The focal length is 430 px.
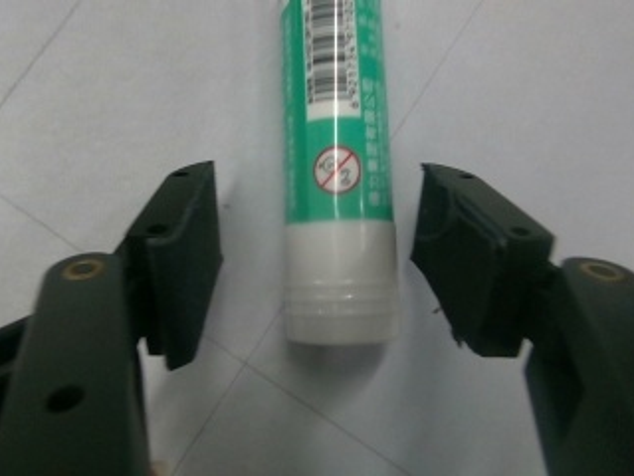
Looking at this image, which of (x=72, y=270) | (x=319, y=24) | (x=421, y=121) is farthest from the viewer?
(x=421, y=121)

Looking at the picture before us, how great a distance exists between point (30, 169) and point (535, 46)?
14.3 centimetres

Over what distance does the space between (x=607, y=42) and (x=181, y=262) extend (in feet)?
0.439

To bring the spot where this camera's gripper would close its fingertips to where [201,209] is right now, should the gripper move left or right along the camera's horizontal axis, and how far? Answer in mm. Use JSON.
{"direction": "left", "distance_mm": 21}

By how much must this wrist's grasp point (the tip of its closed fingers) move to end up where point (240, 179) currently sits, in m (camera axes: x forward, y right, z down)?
(0.006, -0.018, -0.011)

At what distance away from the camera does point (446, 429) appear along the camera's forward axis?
11.3cm

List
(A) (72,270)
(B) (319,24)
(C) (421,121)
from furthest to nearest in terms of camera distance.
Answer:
(C) (421,121) > (B) (319,24) > (A) (72,270)

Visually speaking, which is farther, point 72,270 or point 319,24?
point 319,24

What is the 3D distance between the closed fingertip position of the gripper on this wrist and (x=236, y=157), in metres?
0.026

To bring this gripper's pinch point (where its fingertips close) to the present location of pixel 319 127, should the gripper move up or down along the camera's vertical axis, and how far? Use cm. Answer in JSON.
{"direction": "up", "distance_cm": 2.0}

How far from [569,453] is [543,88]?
3.91 inches

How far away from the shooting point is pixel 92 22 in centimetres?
11.3

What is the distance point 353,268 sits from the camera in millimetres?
96

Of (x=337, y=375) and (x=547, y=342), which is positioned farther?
(x=337, y=375)

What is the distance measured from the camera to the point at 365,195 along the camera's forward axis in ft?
0.316

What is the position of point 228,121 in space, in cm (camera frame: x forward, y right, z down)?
(11.5, -2.4, -3.1)

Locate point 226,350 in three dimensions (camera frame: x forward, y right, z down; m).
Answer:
(0.109, -0.023, 0.029)

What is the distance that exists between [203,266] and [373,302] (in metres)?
0.038

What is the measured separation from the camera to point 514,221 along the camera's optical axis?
7.8cm

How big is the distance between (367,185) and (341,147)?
0.033 ft

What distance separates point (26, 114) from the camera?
110 millimetres

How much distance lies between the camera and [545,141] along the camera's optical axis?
123 mm

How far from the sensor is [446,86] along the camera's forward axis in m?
0.121

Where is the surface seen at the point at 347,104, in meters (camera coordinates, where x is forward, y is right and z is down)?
(0.095, 0.007, -0.029)

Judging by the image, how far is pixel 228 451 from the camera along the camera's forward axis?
0.107m

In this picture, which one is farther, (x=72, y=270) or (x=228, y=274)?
(x=228, y=274)

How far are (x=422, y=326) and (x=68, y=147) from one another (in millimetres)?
105
